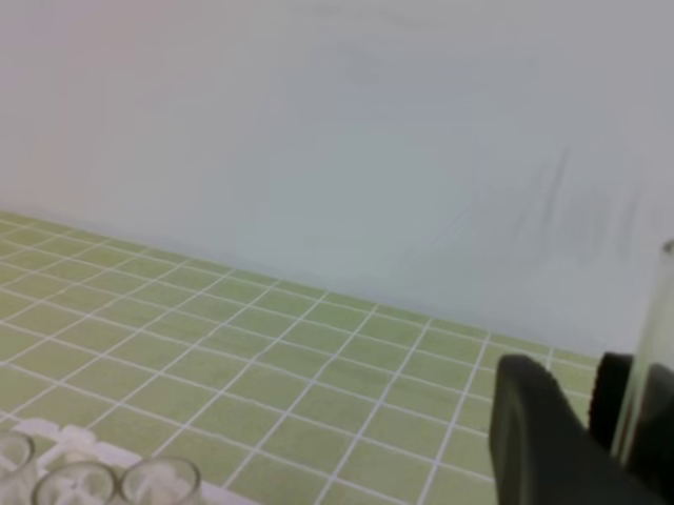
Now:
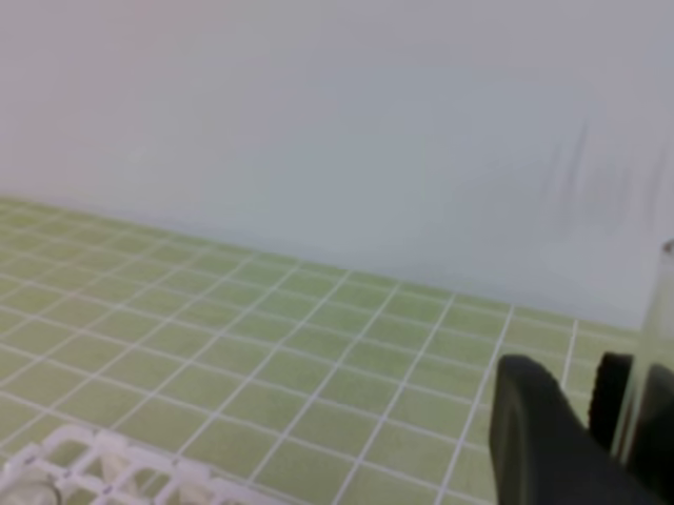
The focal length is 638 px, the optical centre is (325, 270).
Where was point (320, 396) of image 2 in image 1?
[294, 412]
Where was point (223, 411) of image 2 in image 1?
[193, 424]
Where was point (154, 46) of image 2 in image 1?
[141, 59]
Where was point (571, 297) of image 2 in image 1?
[547, 325]
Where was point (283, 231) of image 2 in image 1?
[262, 250]
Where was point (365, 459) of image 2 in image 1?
[339, 476]
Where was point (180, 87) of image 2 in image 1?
[166, 101]
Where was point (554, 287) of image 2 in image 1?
[530, 315]
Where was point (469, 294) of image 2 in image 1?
[446, 319]
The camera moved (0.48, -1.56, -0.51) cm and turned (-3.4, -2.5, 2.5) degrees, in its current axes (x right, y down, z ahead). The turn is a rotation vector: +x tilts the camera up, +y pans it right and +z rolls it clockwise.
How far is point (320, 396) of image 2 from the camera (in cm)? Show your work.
Match in image 1: (294, 412)
Lens distortion: small
With the camera's turn undone = (294, 412) rotated by (3.4, 2.5, -2.5) degrees = (327, 373)
Parallax in y = 373 − 396 = -23 px
Pixels from centre = 373 − 270 = 103 px
Depth = (focal length × move down − pixels from centre × move ahead) ÷ parallax = (638 × (-1.56) − 103 × (-0.51)) ÷ (-23) = (-995.28 − (-52.53)) ÷ (-23) = -942.75 ÷ (-23) = 41.0 cm
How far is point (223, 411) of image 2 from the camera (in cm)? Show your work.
Match in image 1: (193, 424)
Lens distortion: small
With the camera's turn undone = (193, 424) rotated by (3.4, 2.5, -2.5) degrees = (229, 388)
Parallax in y = 388 − 411 = -23 px
Pixels from centre = 388 − 270 = 118 px
Depth = (focal length × move down − pixels from centre × move ahead) ÷ parallax = (638 × (-1.56) − 118 × (-0.51)) ÷ (-23) = (-995.28 − (-60.18)) ÷ (-23) = -935.1 ÷ (-23) = 40.7 cm
